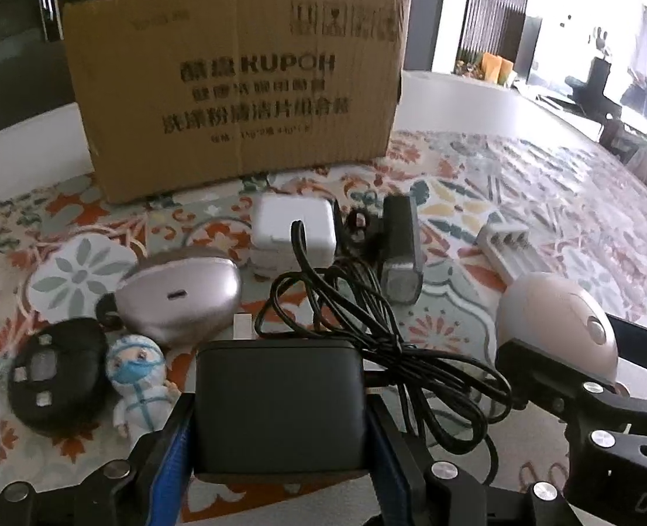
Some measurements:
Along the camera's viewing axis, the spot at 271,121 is 23.7cm out.
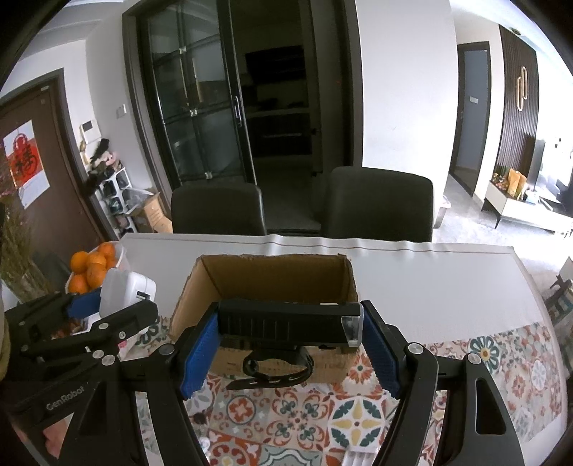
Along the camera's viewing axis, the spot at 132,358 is 34.2cm out.
